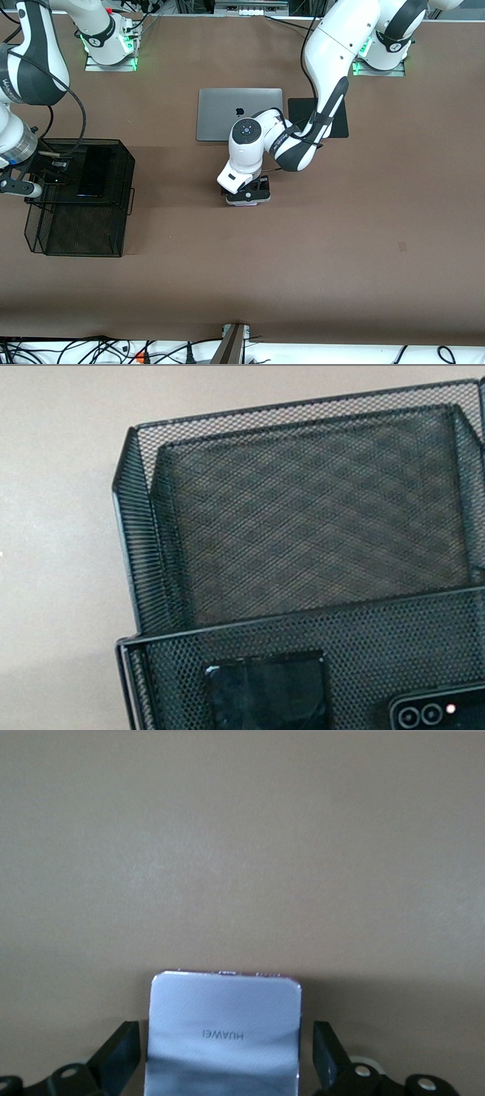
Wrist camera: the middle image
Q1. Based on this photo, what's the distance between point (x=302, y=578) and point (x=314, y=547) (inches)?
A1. About 1.1 inches apart.

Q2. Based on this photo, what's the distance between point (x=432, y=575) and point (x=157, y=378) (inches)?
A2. About 10.9 inches apart.

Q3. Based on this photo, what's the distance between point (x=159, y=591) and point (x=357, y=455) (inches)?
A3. About 7.7 inches apart.

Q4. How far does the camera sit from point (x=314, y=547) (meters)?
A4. Maybe 0.414 meters.

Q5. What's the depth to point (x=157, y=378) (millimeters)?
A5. Approximately 426 millimeters.

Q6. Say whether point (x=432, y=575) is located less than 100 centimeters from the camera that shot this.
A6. yes

